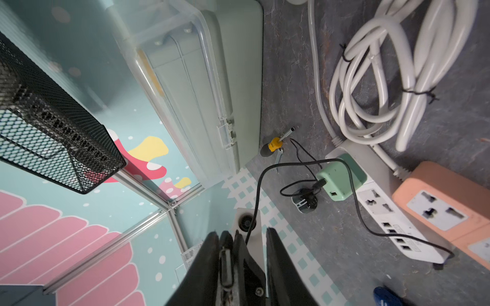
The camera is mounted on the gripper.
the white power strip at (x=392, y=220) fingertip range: 23.3cm
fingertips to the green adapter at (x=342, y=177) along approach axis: 11.4cm
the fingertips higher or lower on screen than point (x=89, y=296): higher
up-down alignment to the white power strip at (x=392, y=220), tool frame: down: 8.7cm
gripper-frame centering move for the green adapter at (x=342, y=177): right: 12.5cm, down: 3.8cm
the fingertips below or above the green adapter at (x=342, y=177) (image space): below
